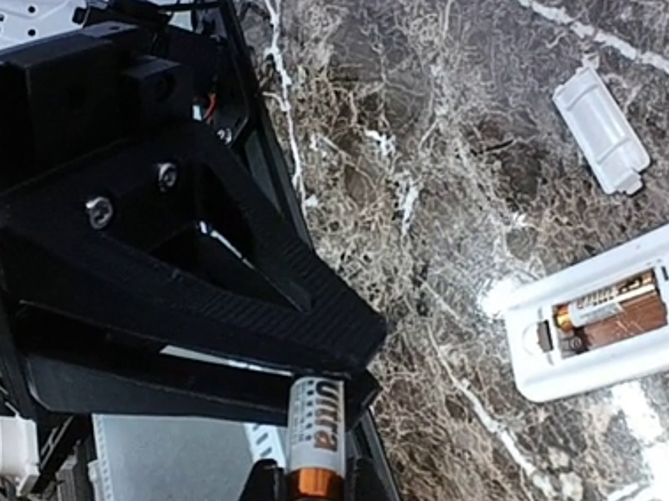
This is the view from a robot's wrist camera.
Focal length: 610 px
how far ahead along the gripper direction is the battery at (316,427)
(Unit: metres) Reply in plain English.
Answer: For the fingertips to be even with the battery at (316,427), the arm must advance 0.008 m.
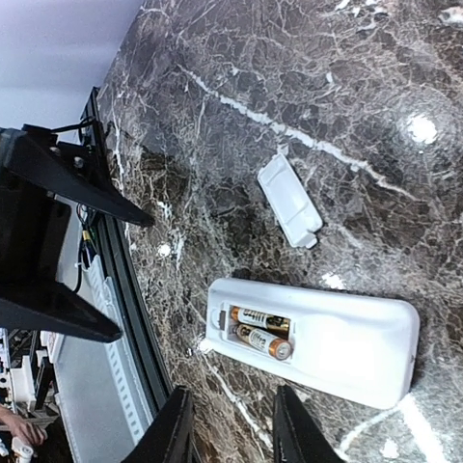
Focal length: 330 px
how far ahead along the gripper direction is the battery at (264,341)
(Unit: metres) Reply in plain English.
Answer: For the fingertips to be even with the battery at (264,341), the arm must advance 0.062 m.
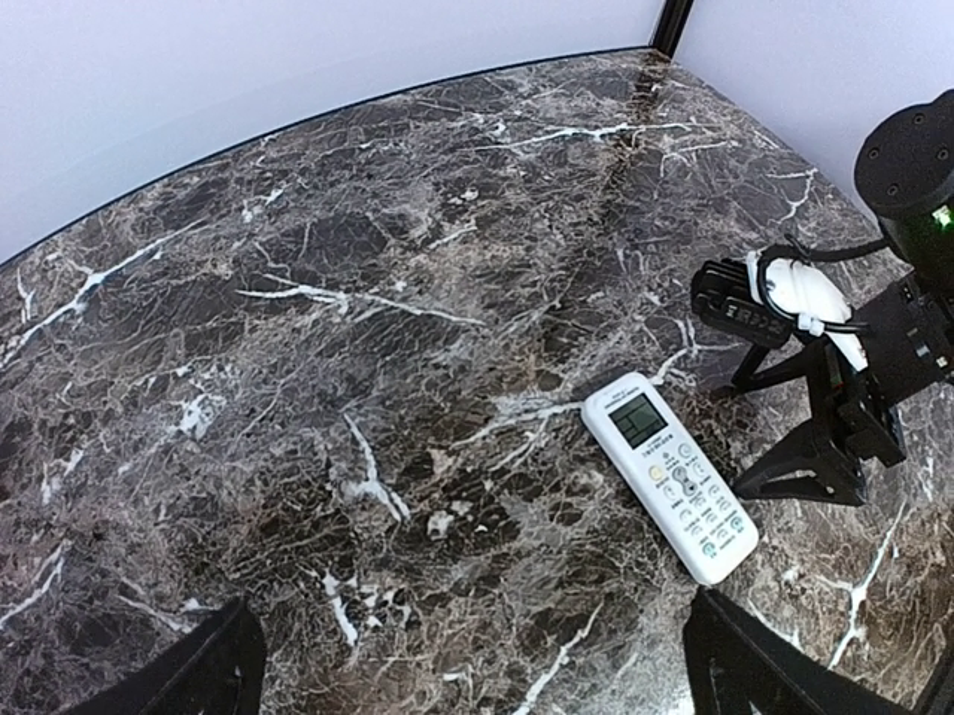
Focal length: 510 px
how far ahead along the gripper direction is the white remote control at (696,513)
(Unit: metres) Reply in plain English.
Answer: For the fingertips to be even with the white remote control at (696,513), the arm must advance 0.137 m.
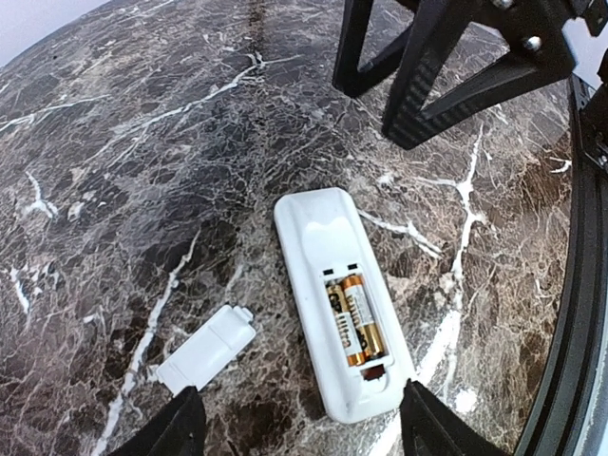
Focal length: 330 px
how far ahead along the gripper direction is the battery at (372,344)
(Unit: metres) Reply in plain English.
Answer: For the fingertips to be even with the battery at (372,344), the arm must advance 0.053 m.
